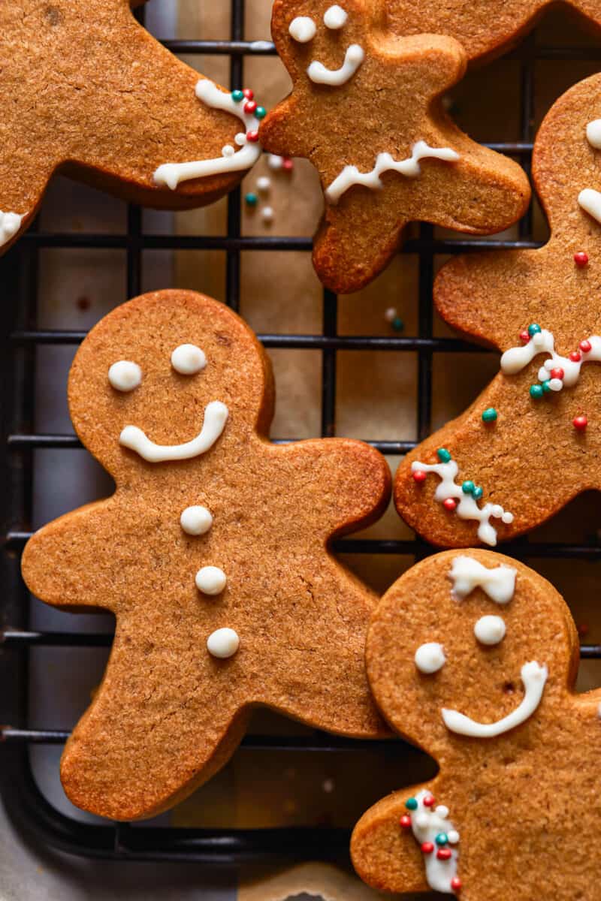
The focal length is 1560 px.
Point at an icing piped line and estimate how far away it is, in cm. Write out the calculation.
Position in the image: (387, 166)
Edge pixels: (325, 191), (455, 152)
Span in pixels = sqrt((455 - 325)^2 + (191 - 152)^2) = 136 px
Real span: about 2.3 cm
Depth = focal length * real span / span in pixels = 1560 * 2.3 / 136 = 26.4 cm
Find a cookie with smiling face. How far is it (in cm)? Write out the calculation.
Position in the image: (203, 558)
Edge pixels: (195, 294), (206, 778)
Span in pixels = sqrt((206 - 195)^2 + (778 - 294)^2) = 484 px
Real span: about 8.3 cm
Depth = focal length * real span / span in pixels = 1560 * 8.3 / 484 = 26.8 cm
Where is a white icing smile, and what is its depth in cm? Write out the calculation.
Position in the image: (509, 721)
Edge pixels: (459, 734), (548, 675)
Span in pixels = sqrt((548 - 459)^2 + (734 - 675)^2) = 107 px
Real span: about 1.8 cm
Depth = focal length * real span / span in pixels = 1560 * 1.8 / 107 = 26.2 cm
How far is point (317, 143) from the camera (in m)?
0.268
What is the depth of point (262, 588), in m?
0.267
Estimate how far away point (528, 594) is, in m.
0.260
